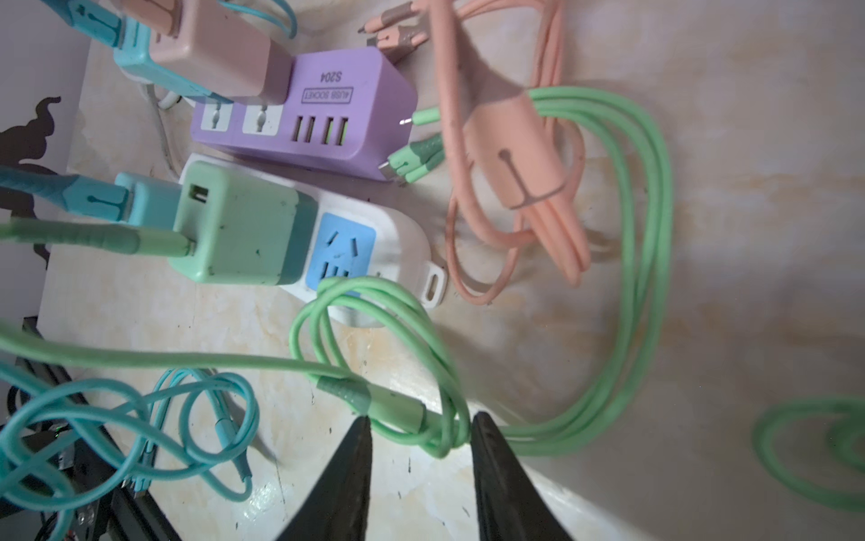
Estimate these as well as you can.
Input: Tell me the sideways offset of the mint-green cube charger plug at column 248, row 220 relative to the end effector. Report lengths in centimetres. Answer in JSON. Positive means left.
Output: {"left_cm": 6.4}
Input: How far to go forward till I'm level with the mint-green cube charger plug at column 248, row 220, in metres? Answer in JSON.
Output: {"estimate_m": 0.049}
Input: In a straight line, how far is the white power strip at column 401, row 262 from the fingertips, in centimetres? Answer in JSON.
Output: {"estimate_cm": 5.6}
